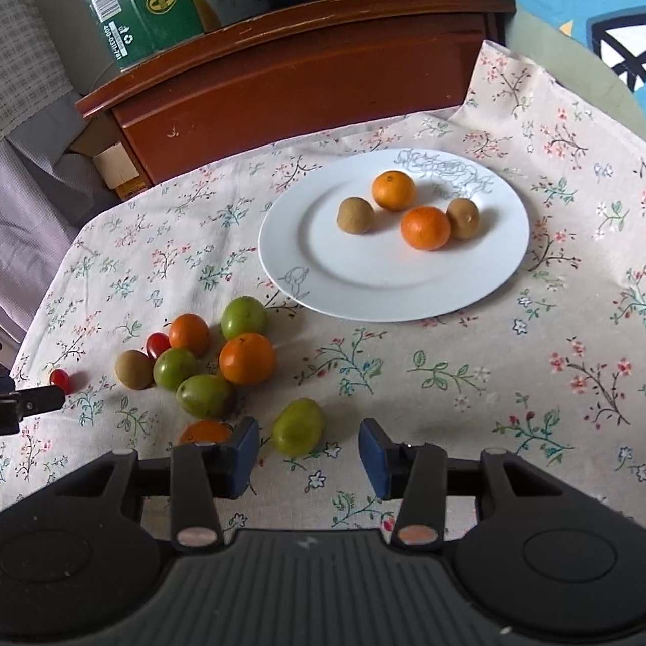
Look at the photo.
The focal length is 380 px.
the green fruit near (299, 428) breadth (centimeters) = 3
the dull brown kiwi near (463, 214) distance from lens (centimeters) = 23
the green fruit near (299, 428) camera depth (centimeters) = 18
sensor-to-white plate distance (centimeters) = 25
